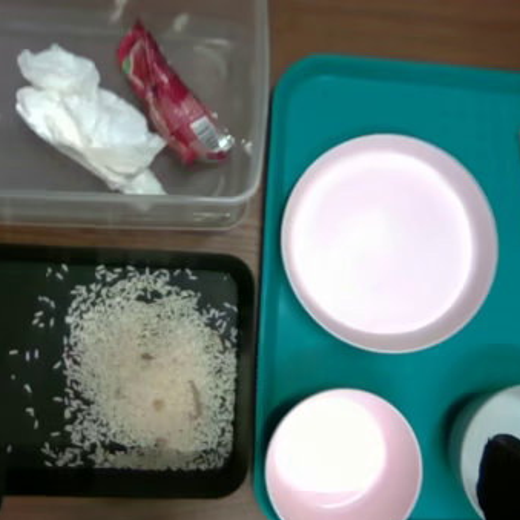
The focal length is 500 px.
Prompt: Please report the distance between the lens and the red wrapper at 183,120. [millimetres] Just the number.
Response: 417

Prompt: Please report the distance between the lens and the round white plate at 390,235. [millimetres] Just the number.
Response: 434

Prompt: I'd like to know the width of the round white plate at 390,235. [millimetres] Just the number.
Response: 183

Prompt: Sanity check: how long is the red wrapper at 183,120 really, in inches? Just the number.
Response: 4.9

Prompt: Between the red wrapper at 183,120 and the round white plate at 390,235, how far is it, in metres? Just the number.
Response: 0.203

